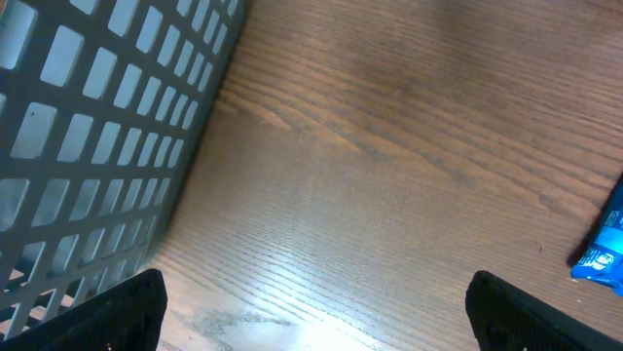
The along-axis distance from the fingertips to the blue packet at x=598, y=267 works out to 13cm.
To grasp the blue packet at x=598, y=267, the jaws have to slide right.
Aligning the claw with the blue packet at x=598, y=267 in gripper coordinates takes 24cm right and 11cm down.
